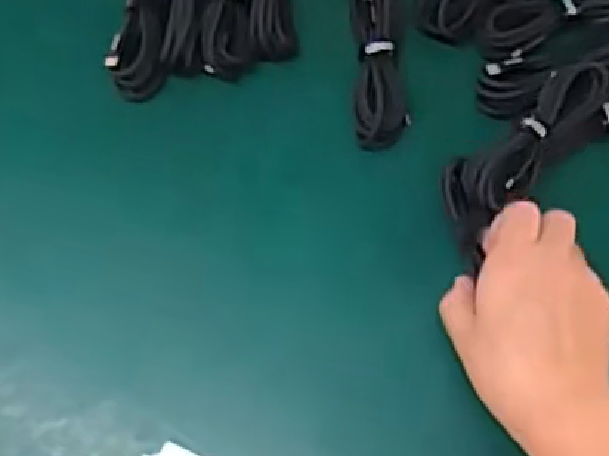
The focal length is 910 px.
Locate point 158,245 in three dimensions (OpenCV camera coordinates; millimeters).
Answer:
(-90, 12, 575)

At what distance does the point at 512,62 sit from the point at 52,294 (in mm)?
318

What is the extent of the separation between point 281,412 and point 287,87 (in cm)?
20.8

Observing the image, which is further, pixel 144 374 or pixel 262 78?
pixel 262 78

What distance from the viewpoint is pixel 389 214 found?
22.43 inches

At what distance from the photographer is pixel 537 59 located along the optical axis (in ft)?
1.855

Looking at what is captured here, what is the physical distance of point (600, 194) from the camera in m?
0.566

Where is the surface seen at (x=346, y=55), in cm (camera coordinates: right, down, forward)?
(2.8, -11.2, 60.0)

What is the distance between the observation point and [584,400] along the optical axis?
418 mm

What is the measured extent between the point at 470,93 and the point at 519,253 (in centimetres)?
14.9

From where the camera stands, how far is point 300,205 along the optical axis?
57.6 centimetres

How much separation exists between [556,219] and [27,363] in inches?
12.65

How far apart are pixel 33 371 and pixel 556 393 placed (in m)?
0.308

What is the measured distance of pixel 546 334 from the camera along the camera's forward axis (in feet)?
1.443

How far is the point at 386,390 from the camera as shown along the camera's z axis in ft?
1.763

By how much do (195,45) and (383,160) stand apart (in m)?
0.138

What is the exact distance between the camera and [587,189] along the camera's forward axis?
0.567 meters

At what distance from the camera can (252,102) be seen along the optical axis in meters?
0.597

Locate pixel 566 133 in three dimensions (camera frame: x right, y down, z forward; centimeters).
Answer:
(15.6, -5.6, 53.8)
